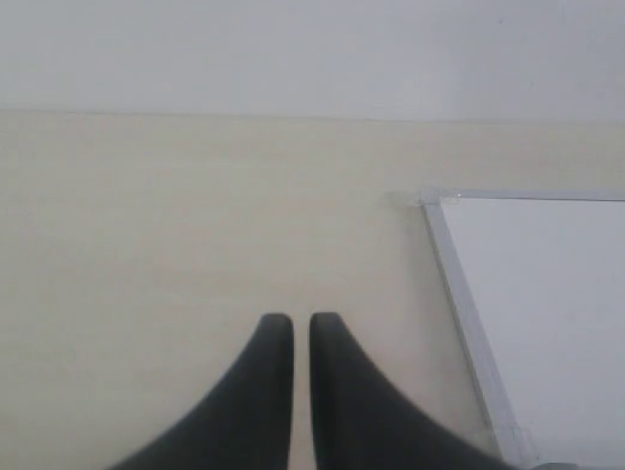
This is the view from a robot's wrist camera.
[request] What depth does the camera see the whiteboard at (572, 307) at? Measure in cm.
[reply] 40.6cm
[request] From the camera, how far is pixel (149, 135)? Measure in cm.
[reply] 62.5cm
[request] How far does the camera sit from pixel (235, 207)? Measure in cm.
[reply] 51.1cm
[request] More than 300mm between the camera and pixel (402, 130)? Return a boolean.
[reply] True
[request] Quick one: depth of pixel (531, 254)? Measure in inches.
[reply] 17.7in
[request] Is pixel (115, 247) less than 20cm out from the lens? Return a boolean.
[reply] False
